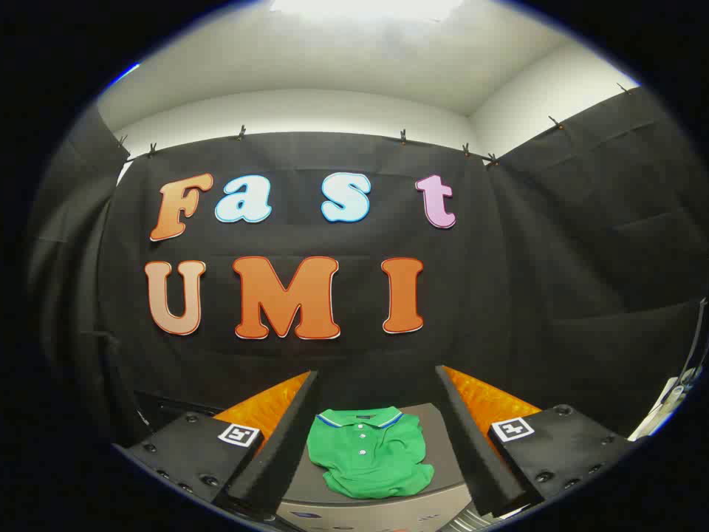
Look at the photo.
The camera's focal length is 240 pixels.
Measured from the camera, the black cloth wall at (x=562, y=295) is 73.2 centimeters away.
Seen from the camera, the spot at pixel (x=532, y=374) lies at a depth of 78.0 centimeters.
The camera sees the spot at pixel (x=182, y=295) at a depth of 77.6 centimeters.
